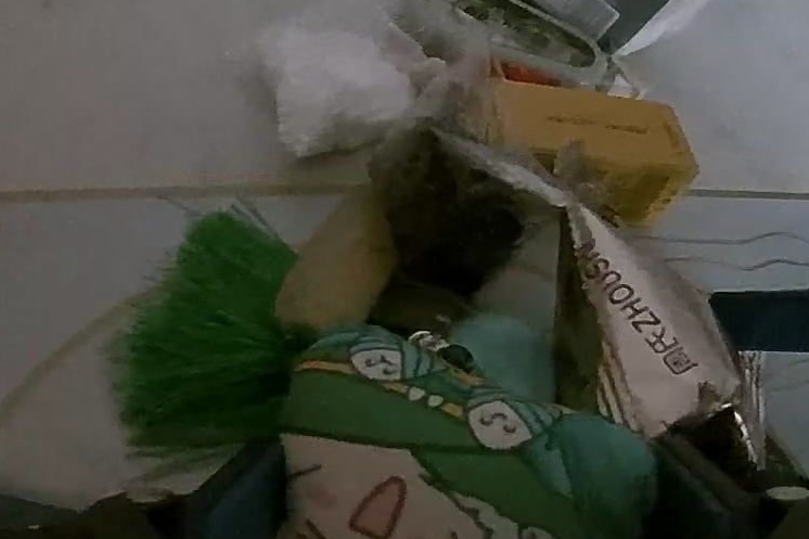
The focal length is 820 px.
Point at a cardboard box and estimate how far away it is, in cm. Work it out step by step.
Pixel: (636, 144)
Endpoints: (505, 79), (686, 188)
Apparent span = √((686 − 505)² + (188 − 79)²) = 211 px
Physical span ≈ 6.7 cm
Distance from the camera = focal length × physical span / apparent span = 820 × 6.7 / 211 = 26.0 cm
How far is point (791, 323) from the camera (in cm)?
20.2
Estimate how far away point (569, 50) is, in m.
0.30
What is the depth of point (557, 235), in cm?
19.1
